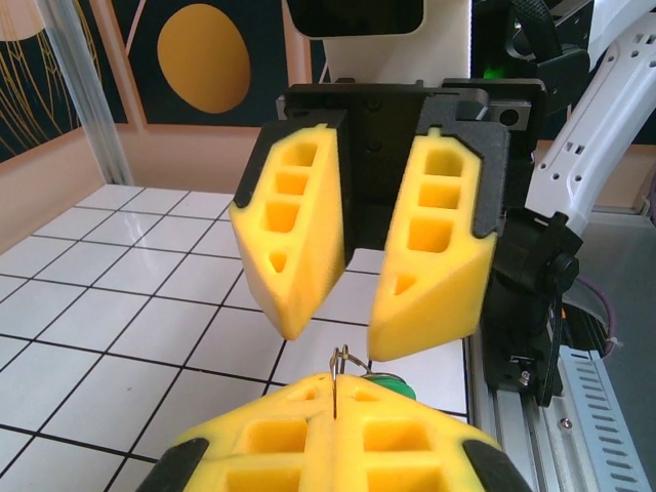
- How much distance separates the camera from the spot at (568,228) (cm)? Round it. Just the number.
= 36
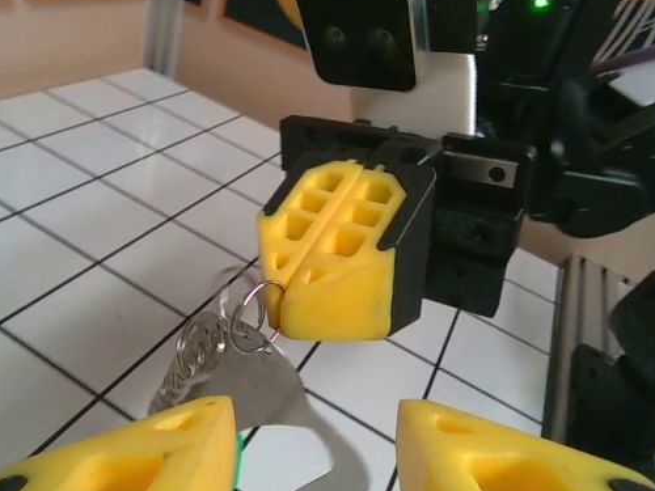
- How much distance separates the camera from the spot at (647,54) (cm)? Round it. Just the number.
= 28
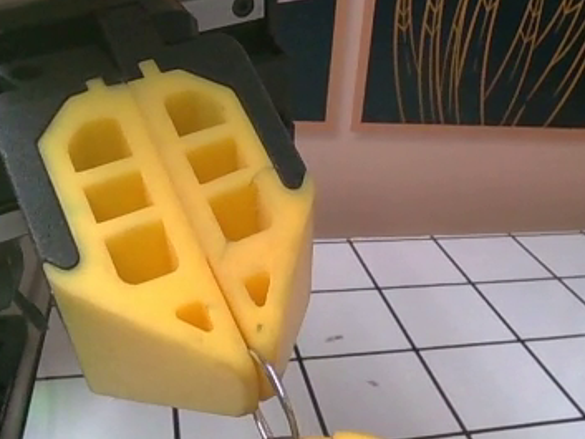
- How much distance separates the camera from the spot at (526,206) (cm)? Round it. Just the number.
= 84
